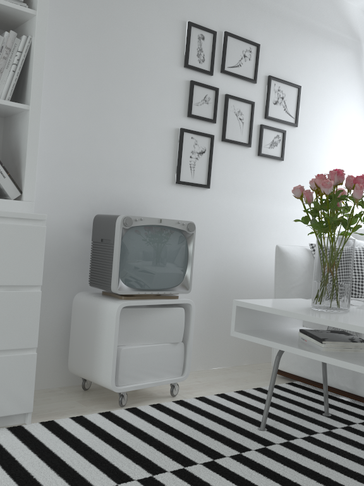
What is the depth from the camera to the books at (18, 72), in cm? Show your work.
Opposite edges: (31, 36), (7, 100)
True span parallel to the image plane ≈ 28.3 cm
Span in the image = √((31 − 7)² + (100 − 36)²) = 68 px
Focal length ≈ 560 px
Depth = focal length × true span ÷ span in the image = 560 × 28.3 ÷ 68 = 233.1 cm
